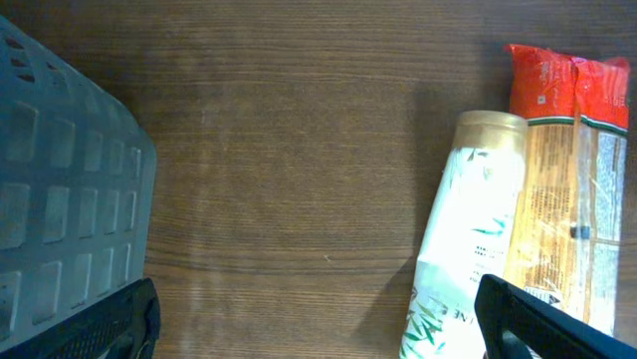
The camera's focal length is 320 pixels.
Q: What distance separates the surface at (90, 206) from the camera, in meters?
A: 0.184 m.
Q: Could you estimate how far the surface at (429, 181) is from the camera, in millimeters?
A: 268 mm.
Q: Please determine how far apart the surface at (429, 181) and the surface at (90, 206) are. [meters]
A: 0.239 m.
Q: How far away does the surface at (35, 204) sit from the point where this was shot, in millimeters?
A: 142 mm.
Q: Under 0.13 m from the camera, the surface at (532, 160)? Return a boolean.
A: False
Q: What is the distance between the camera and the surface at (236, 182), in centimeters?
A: 27.5 cm.
